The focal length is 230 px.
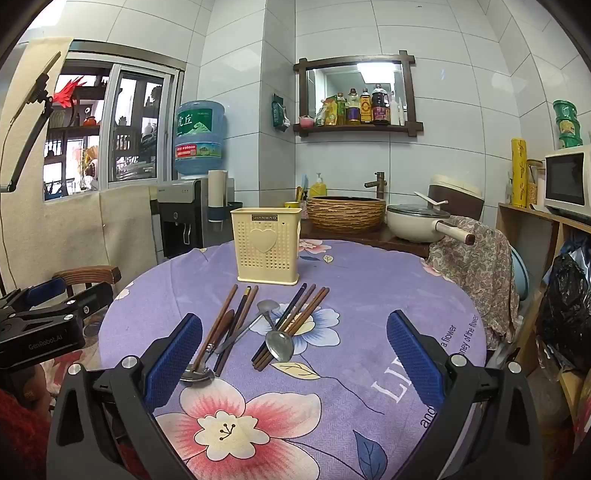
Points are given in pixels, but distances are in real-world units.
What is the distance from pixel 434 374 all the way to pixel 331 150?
1389mm

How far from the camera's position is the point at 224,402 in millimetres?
184

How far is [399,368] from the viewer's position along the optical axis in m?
0.222

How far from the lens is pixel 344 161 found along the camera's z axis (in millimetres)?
1285

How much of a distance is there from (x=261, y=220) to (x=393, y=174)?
101.7 centimetres

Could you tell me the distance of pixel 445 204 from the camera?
0.866 metres

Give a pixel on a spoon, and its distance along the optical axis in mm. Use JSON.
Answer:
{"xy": [280, 344], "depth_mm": 275}

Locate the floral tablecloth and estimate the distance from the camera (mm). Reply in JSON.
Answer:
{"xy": [351, 389], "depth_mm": 201}

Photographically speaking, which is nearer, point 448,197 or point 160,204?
point 448,197

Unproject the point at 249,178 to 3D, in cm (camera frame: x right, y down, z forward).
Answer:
(-23.0, -31.0, 112.1)

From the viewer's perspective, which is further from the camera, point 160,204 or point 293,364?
point 160,204

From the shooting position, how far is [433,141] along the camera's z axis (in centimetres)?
103.3

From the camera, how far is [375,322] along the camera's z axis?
0.323 metres

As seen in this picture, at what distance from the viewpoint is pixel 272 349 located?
0.873 feet

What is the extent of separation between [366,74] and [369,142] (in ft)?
1.504

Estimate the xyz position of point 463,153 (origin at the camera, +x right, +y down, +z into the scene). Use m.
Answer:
(0.940, -0.495, 0.967)

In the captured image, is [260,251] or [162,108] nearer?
[260,251]

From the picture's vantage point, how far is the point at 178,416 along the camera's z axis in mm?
153

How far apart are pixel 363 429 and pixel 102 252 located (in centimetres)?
116.5
